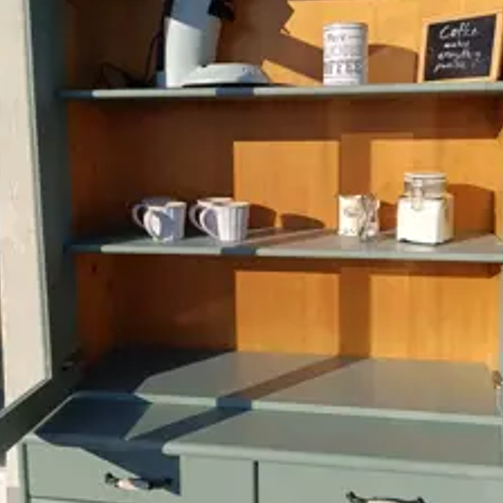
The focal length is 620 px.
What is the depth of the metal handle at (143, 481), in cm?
133.9
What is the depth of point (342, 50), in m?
1.438
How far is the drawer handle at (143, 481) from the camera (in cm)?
133.9
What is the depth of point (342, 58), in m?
1.438
